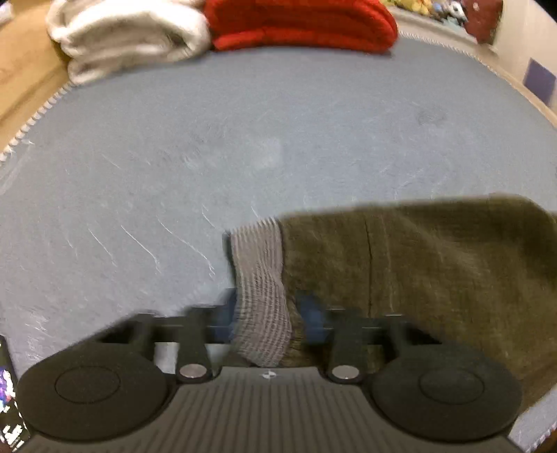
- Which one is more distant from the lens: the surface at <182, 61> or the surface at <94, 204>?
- The surface at <182, 61>
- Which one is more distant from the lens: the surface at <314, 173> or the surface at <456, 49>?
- The surface at <456, 49>
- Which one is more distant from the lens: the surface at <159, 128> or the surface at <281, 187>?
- The surface at <159, 128>
